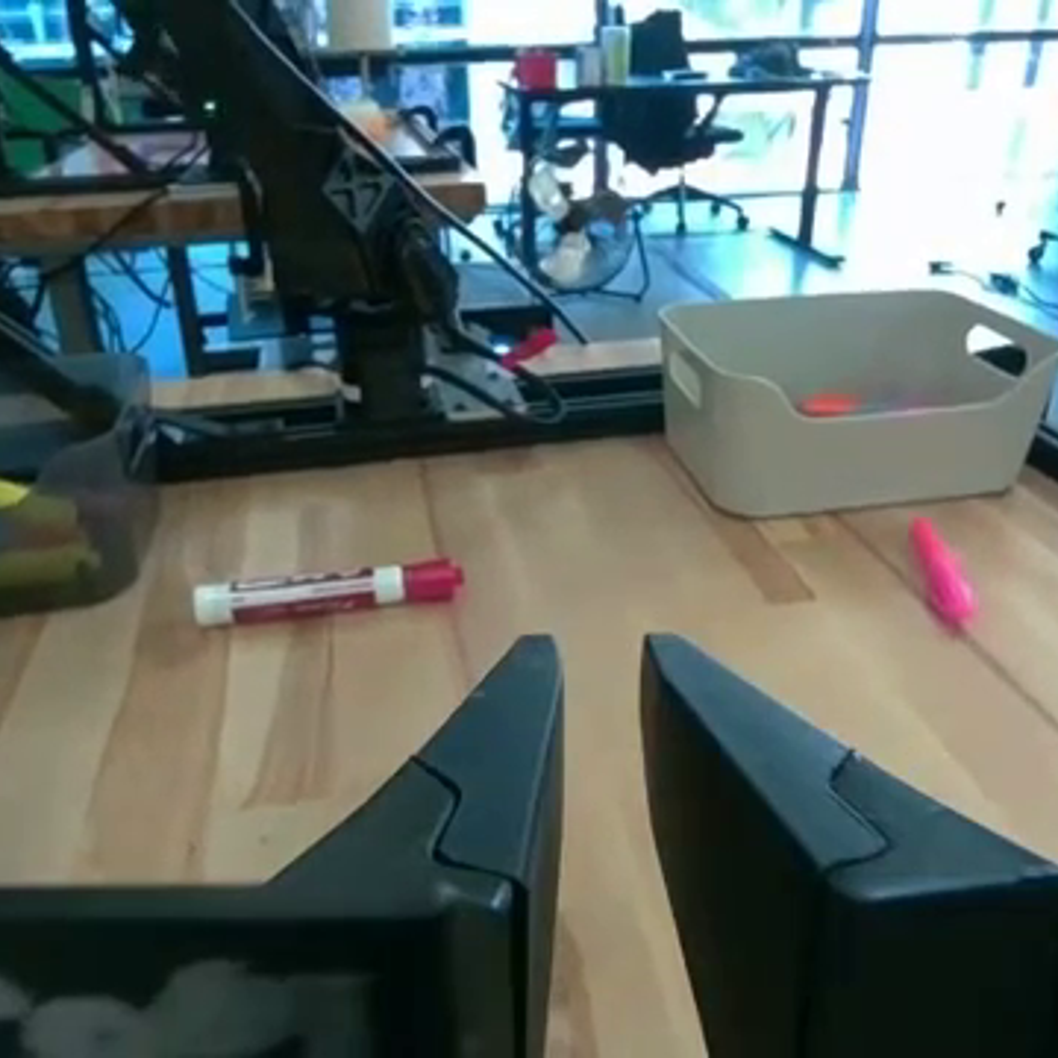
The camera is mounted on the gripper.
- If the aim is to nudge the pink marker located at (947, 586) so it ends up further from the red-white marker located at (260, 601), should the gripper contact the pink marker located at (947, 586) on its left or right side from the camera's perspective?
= left
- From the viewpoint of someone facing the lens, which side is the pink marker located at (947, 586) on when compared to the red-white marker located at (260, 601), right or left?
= left
